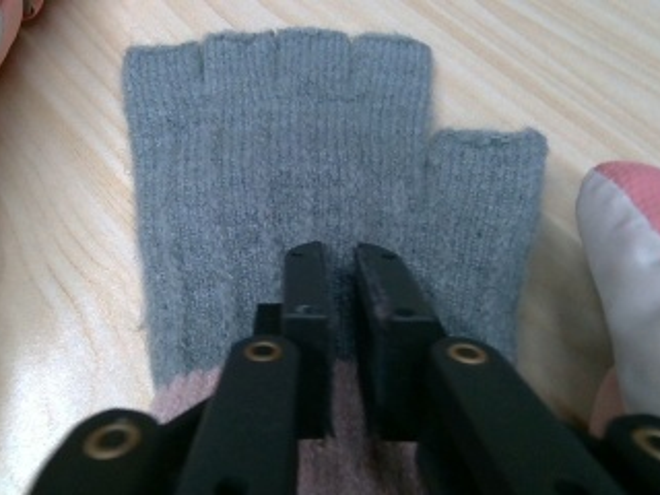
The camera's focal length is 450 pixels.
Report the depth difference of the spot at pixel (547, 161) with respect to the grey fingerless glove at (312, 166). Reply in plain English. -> 29 millimeters behind.
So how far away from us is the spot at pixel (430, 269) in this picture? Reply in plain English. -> Approximately 103 millimeters.
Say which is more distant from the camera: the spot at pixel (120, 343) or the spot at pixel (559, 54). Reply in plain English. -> The spot at pixel (559, 54) is more distant.
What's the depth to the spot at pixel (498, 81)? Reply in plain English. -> It's about 149 millimeters away.
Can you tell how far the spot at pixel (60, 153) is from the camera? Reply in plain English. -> 126 millimeters.
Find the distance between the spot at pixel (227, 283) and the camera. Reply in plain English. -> Around 95 millimeters.
